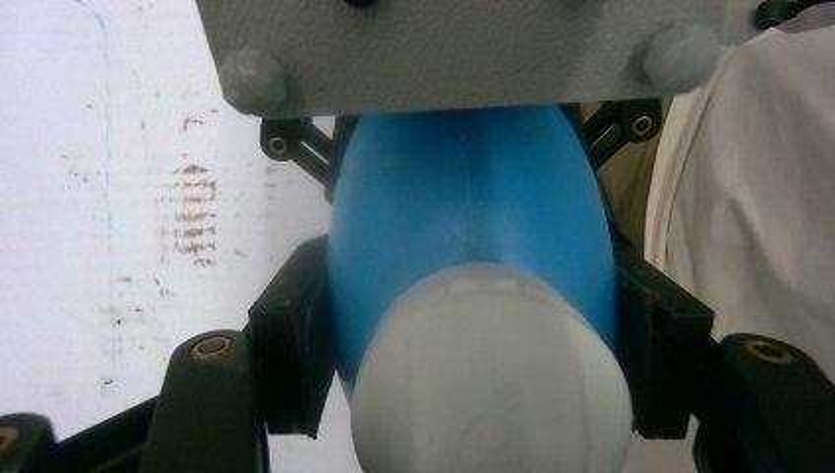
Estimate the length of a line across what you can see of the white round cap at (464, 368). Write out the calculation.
Real span ≈ 3.7 cm
Opposite edges: (361, 368), (619, 368)
Span in pixels = 619 - 361 = 258 px
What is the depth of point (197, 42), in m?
0.298
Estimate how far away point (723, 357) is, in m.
0.066
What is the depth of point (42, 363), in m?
0.316
